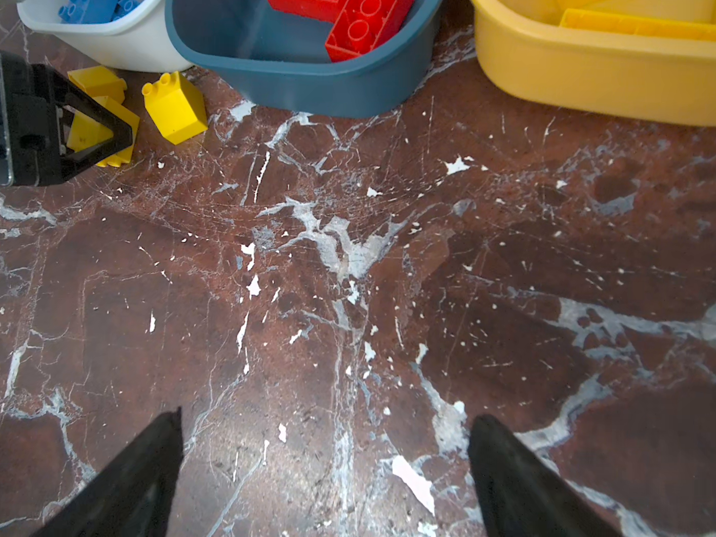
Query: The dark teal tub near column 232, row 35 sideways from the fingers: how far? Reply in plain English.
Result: Measured sideways from the fingers, the position of the dark teal tub near column 232, row 35 is 0.066 m left.
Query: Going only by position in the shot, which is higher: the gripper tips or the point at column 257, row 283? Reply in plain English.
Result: The point at column 257, row 283 is higher in the shot.
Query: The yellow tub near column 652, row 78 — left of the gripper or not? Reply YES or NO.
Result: NO
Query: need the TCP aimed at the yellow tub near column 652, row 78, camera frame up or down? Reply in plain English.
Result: In the gripper's camera frame, the direction toward the yellow tub near column 652, row 78 is up.
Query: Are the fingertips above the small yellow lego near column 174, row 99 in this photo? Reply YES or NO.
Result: NO.
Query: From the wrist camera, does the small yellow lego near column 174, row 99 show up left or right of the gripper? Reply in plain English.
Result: Relative to my fingers, the small yellow lego near column 174, row 99 is on my left.
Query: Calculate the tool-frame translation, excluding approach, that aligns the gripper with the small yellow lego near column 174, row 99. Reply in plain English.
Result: Aligning the claw with the small yellow lego near column 174, row 99 in the end effector's frame takes 0.107 m left and 0.056 m up.
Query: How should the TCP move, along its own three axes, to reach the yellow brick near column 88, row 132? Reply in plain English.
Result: The fingertips will meet the yellow brick near column 88, row 132 after a gripper-frame move of 0.181 m left, 0.033 m up and 0.206 m forward.
